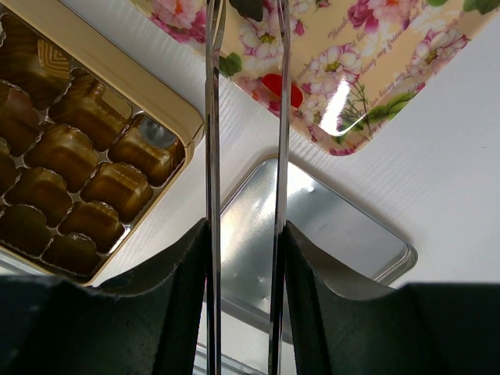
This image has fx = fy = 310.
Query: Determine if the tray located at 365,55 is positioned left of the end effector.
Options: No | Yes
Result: No
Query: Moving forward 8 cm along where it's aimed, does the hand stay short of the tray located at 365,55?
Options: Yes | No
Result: Yes
